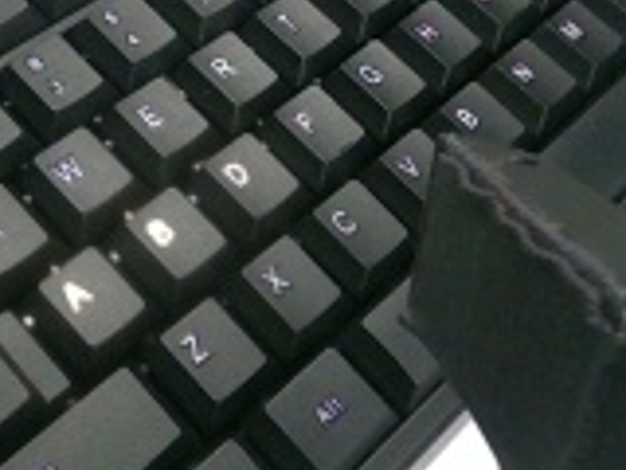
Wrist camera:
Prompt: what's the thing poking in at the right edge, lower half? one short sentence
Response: It's a dark, blocky piece with a rough, ragged top edge, possibly part of the gripper.

Prompt: Estimate depth: the spot at <56, 260>.
Response: 0.14 meters

Prompt: Give me the depth of the spot at <68, 64>.
Response: 0.15 meters

Prompt: Camera-to-keyboard at pixel <232, 174> range?
Response: 0.15 meters

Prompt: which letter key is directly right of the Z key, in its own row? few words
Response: the X key

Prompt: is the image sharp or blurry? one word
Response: Blurry

